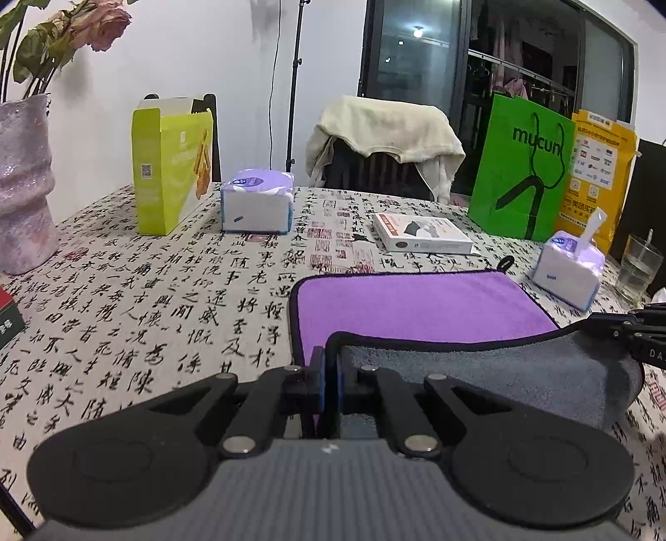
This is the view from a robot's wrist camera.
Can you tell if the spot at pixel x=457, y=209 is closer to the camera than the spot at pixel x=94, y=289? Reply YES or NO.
NO
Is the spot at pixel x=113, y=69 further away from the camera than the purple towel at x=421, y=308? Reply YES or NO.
YES
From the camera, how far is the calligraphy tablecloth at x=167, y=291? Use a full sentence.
The z-distance from the camera to the calligraphy tablecloth at x=167, y=291 is 291mm.
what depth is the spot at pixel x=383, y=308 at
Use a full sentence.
The spot at pixel x=383, y=308 lies at roughly 297mm from the camera.
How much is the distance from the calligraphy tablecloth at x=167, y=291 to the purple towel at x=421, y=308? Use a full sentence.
The estimated distance from the purple towel at x=421, y=308 to the calligraphy tablecloth at x=167, y=291 is 260mm.
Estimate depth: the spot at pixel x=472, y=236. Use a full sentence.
Measured from the camera, the spot at pixel x=472, y=236 is 514mm away.
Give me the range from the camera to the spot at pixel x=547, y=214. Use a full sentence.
The camera depth at the spot at pixel x=547, y=214 is 517mm.
